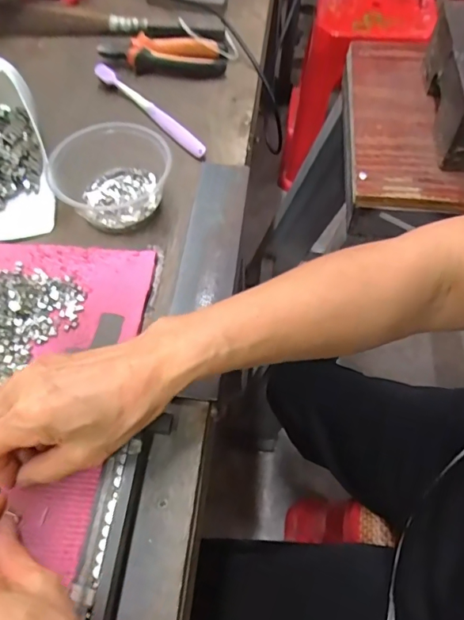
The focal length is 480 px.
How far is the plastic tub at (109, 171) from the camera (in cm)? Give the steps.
Opposite edges: (47, 167), (171, 167)
Real span across the line of sight: about 11.5 cm
Span in pixels = 171 - 47 = 124 px
Distance = focal length * real span / span in pixels = 480 * 11.5 / 124 = 44.5 cm
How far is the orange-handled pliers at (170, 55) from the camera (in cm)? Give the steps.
Opposite edges: (97, 50), (225, 59)
Real span across the line of sight: about 15.2 cm
Span in pixels = sqrt((225 - 97)^2 + (59 - 50)^2) = 128 px
Distance = focal length * real span / span in pixels = 480 * 15.2 / 128 = 57.0 cm
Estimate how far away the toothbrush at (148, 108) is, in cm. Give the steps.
Opposite edges: (96, 66), (204, 155)
Real span across the line of sight: about 15.3 cm
Span in pixels = sqrt((204 - 96)^2 + (155 - 66)^2) = 140 px
Distance = focal length * real span / span in pixels = 480 * 15.3 / 140 = 52.5 cm
